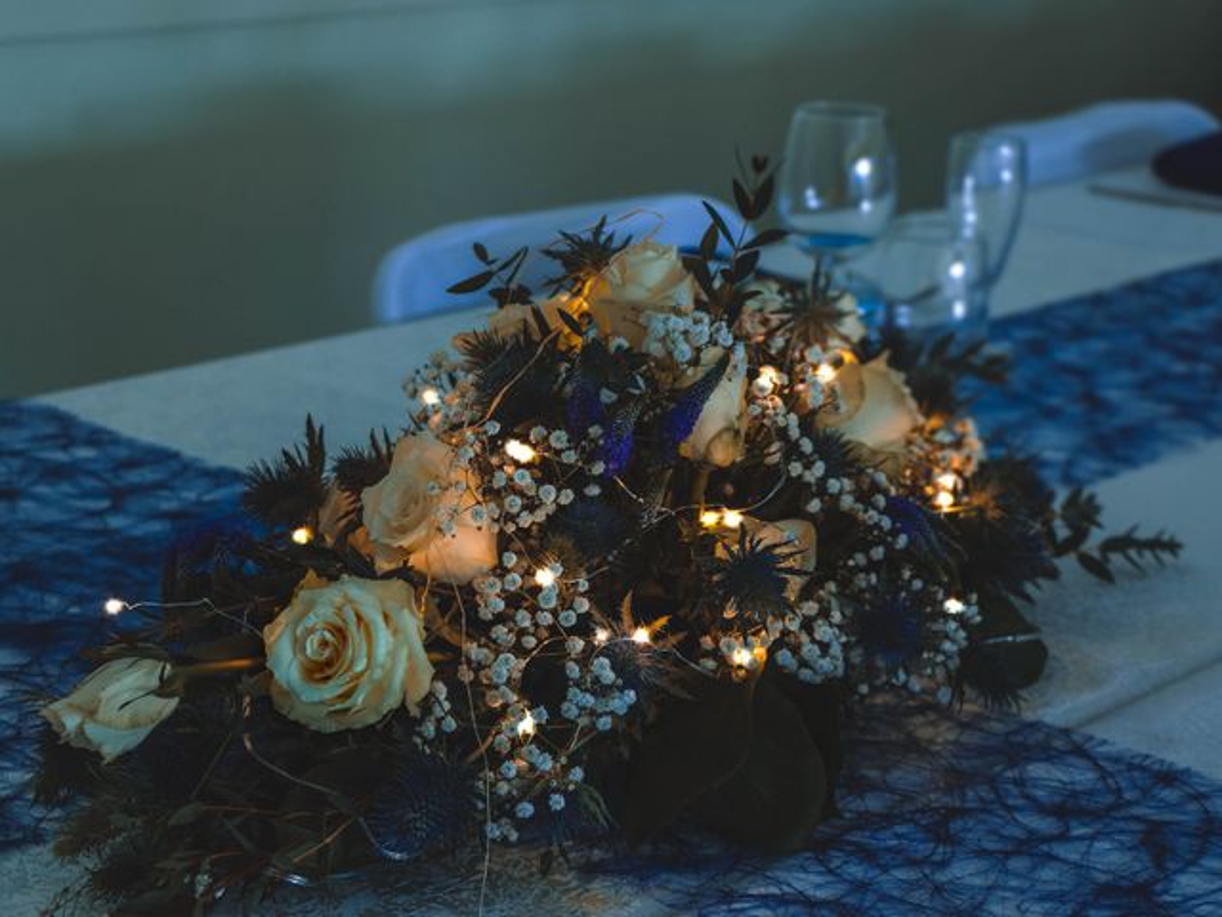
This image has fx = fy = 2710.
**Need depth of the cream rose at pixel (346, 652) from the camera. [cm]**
about 116 cm

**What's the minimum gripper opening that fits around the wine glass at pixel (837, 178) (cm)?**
about 8 cm

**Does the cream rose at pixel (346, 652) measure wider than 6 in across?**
nope

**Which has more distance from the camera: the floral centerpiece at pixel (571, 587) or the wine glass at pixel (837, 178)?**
the wine glass

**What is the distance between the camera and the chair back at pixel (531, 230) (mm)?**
about 2107 mm

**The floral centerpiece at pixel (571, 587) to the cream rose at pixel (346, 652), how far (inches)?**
about 4 in

